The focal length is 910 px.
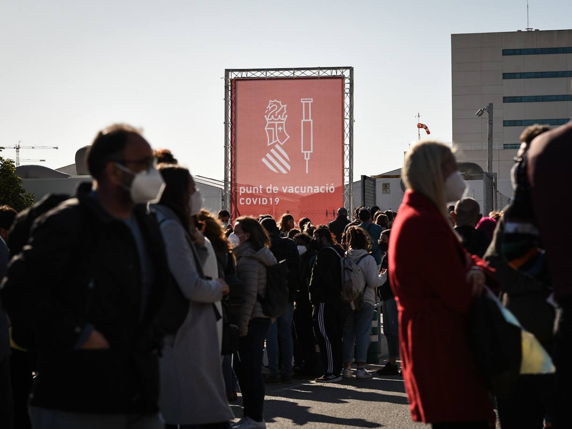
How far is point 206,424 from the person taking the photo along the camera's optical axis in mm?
4839

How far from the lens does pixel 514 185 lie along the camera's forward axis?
4.21 meters

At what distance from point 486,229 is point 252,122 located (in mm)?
18612

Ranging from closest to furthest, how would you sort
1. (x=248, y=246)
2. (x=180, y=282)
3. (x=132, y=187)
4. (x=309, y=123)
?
(x=132, y=187) < (x=180, y=282) < (x=248, y=246) < (x=309, y=123)

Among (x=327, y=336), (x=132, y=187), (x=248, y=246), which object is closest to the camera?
(x=132, y=187)

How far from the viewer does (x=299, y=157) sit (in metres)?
25.7

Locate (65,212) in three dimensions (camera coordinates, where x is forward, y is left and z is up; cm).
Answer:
(331, 81, 1)

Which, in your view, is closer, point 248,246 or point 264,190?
point 248,246

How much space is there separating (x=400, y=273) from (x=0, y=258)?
11.5 ft

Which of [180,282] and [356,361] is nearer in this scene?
[180,282]

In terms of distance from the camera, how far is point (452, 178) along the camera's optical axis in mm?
4248

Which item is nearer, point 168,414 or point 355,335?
point 168,414

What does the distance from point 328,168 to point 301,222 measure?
11.1 meters

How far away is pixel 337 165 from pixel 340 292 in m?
14.4

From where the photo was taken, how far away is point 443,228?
3.99m

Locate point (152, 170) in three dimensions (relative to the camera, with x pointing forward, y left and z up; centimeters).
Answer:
(358, 53, 17)

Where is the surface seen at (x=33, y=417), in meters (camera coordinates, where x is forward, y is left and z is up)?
(3.47, 0.97, -0.78)

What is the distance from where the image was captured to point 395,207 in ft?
76.7

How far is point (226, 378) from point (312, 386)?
5.28ft

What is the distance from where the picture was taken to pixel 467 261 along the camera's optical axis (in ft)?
13.4

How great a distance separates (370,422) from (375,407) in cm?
83

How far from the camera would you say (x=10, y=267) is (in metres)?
3.30

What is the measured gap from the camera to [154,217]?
3.90 m
